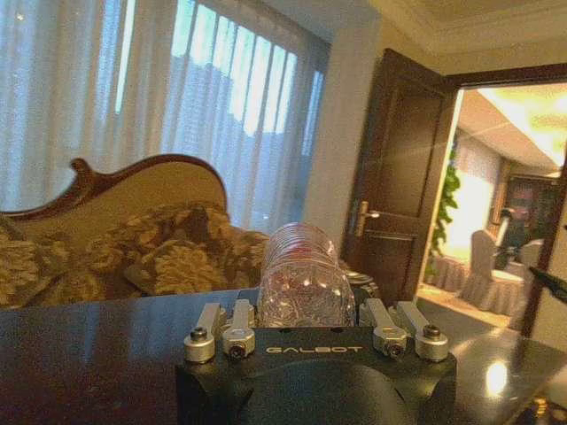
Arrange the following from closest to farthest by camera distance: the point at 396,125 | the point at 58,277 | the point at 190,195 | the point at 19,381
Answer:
1. the point at 19,381
2. the point at 58,277
3. the point at 190,195
4. the point at 396,125

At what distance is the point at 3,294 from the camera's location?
3.538ft

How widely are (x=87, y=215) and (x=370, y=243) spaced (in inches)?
68.57

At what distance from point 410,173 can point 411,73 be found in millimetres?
679

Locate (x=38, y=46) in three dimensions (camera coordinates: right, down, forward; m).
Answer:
(-1.327, -0.920, 1.859)

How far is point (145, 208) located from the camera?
5.440ft

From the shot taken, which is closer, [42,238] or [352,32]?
[42,238]

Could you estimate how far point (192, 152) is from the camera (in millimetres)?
2580

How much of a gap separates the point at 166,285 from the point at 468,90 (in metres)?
2.682

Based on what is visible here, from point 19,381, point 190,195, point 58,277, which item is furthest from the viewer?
point 190,195

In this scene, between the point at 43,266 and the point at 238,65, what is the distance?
6.802 ft

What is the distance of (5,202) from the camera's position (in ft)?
6.230

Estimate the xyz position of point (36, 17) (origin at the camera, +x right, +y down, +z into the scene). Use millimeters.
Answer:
(-1316, -1061, 1833)

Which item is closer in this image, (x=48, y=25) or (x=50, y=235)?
(x=50, y=235)

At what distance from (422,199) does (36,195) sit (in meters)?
2.545

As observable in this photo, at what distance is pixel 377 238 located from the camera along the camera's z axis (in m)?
2.468

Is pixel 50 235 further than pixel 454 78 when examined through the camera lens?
No

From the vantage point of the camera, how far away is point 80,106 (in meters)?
2.045

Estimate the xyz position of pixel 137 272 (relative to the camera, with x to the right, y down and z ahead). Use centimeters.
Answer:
(-59.6, 22.2, 140.5)

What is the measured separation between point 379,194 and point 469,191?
1.816m

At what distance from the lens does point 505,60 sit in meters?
2.421

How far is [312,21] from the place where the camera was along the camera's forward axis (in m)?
2.582

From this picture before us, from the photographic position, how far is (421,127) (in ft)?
8.230
